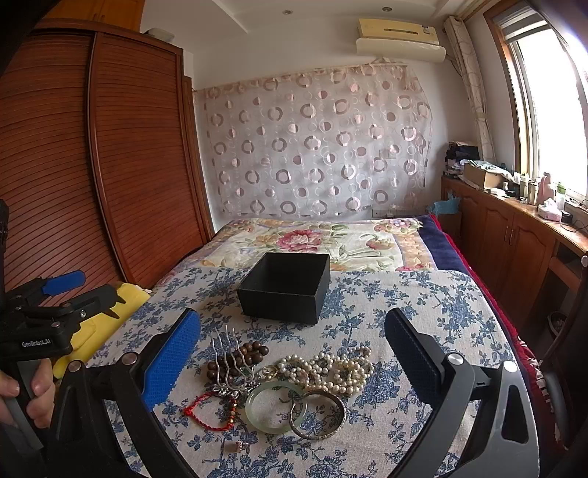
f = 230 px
Query: What distance is the floral quilt at (312,239) from the camera at?
1: 0.92 metres
2: 1.33 metres
Result: 2: 1.33 metres
Query: From this vantage point, how far off is the silver hair comb at (230,362)?
1: 0.14 metres
2: 0.26 metres
Result: 2: 0.26 metres
Query: How far from the camera would you say the spot at pixel (457,157) is?
1: 1.55 metres
2: 3.25 metres
Result: 1: 1.55 metres
Query: Relative to the blue-flowered cloth at (404,302), how far back does the spot at pixel (196,107) sit?
1: 1.63 metres
2: 3.27 metres
Result: 1: 1.63 metres
Query: the depth at the spot at pixel (467,154)?
1: 2.68 metres
2: 1.47 metres
Result: 2: 1.47 metres
Query: Find the depth of the spot at pixel (171,186).
1: 8.97 metres
2: 1.18 metres
3: 4.56 metres
4: 2.31 metres
Result: 2: 1.18 metres
Query: Taking the spot at pixel (235,406) as the reference, how far behind it is the spot at pixel (444,156) in depth?
1: 1.53 metres
2: 4.83 metres
3: 2.72 metres
Result: 1: 1.53 metres
Query: If I'm looking through this camera, how far away is the spot at pixel (217,113)?
1: 1.99 metres
2: 4.15 metres
Result: 1: 1.99 metres
